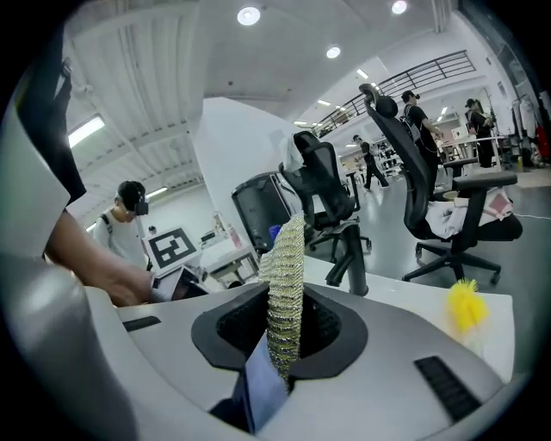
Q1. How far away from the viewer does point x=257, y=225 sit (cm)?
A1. 149.6 cm.

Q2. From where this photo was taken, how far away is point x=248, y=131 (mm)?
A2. 2060 mm.

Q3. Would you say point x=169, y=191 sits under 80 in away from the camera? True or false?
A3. False.

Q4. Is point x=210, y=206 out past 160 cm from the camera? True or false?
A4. True.

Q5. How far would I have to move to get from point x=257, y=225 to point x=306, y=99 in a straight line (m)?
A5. 5.970 m.

